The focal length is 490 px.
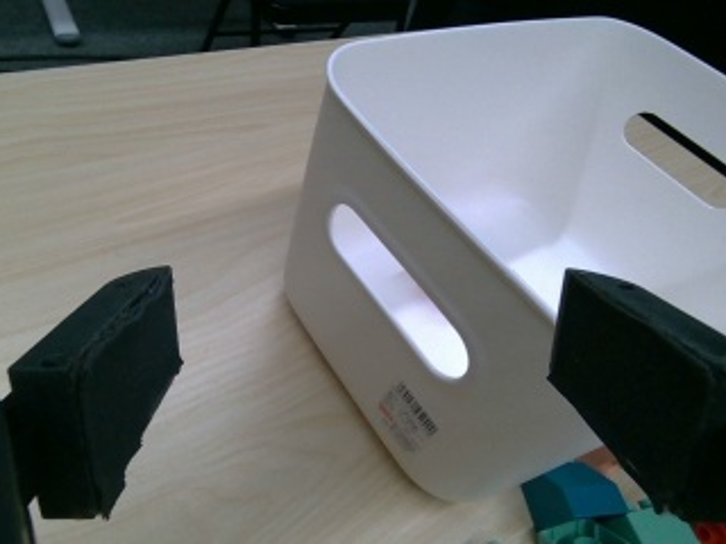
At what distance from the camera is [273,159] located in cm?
37.4

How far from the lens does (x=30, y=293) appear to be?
0.821 feet

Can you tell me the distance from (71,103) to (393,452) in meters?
0.34

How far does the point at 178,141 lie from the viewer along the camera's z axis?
0.36 metres

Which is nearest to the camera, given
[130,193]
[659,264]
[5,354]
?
[5,354]

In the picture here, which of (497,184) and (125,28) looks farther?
(125,28)

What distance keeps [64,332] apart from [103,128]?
33.3 cm

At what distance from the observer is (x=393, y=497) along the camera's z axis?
0.799 feet

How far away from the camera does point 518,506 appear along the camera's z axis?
10.24 inches

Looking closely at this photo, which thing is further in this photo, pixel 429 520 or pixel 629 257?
pixel 629 257

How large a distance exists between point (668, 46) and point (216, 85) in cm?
32.9

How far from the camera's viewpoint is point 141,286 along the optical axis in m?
0.08

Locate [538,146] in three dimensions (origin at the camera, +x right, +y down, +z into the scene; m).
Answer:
(0.128, -0.092, 0.370)

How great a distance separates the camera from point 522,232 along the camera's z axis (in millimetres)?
394

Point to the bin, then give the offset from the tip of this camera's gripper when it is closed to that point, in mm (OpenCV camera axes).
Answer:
(477, 282), offset (34, -3, 42)

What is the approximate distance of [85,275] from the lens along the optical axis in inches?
10.50

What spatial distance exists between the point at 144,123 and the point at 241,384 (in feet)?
0.74

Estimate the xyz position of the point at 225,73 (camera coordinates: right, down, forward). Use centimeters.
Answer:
(-12.3, -17.7, 42.8)
